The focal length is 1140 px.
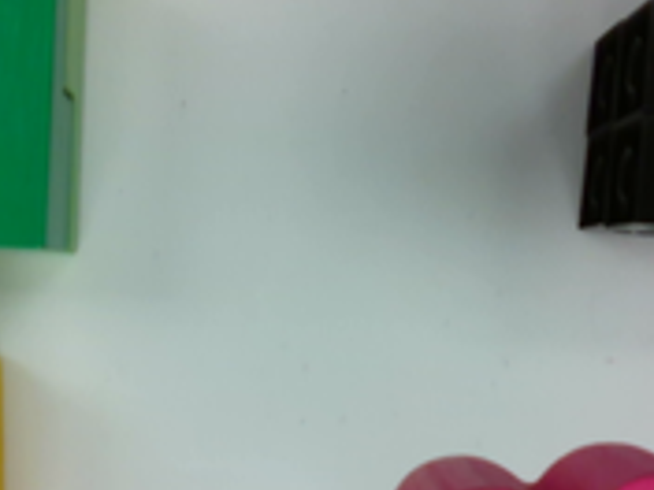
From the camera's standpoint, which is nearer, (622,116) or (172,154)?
(622,116)

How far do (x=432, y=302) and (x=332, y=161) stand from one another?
0.035 metres

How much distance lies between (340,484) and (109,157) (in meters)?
0.082

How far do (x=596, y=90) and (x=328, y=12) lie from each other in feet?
0.183

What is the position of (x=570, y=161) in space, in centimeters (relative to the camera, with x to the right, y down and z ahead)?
(5.0, -1.7, 23.5)

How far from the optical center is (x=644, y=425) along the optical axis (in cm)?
23.5

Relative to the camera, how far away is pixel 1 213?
0.664 ft

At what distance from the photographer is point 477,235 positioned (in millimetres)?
234

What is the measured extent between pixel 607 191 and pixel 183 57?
8.8cm

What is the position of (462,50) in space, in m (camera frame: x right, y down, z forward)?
(0.027, -0.039, 0.235)

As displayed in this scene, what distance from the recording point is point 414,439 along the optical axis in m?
0.233

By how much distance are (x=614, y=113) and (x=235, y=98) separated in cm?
7.4

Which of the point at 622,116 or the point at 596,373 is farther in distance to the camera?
the point at 596,373

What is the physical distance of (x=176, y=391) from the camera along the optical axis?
232mm

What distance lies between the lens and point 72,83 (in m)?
0.220

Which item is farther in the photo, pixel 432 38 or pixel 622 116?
pixel 432 38

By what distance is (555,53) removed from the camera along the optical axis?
9.28 inches

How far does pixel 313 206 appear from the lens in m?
0.233

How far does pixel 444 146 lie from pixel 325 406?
0.058 meters

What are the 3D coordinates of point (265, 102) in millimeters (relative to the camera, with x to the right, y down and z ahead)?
(-12, -29, 234)

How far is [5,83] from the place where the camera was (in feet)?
0.667
